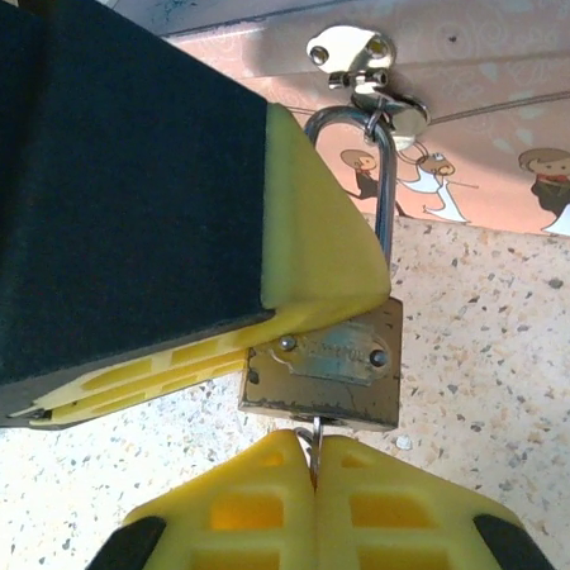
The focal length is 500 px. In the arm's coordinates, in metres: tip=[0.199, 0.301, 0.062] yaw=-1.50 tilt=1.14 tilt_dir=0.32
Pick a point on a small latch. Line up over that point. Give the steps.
Small latch: at (357, 56)
Going straight down, the gripper lands at: (318, 464)
Offset right in the image ≈ 0.026 m
Offset up in the image ≈ 0.077 m
Image right, in the arm's axes = (cos(yaw), sin(yaw)) = (cos(-1.50), sin(-1.50)) = (0.071, -0.997)
Image up, in the arm's axes = (-sin(yaw), cos(yaw)) = (0.997, 0.071)
Move = offset right * image right + offset up * image up = 0.026 * (0.071, -0.997) + 0.077 * (0.997, 0.071) = (0.079, -0.020) m
New position = tip + move = (0.199, 0.301) + (0.079, -0.020) = (0.278, 0.281) m
Distance to move = sqrt(0.079^2 + (-0.020)^2) = 0.081 m
Lined up already (within 0.02 m)? 0.081 >= 0.02, so no
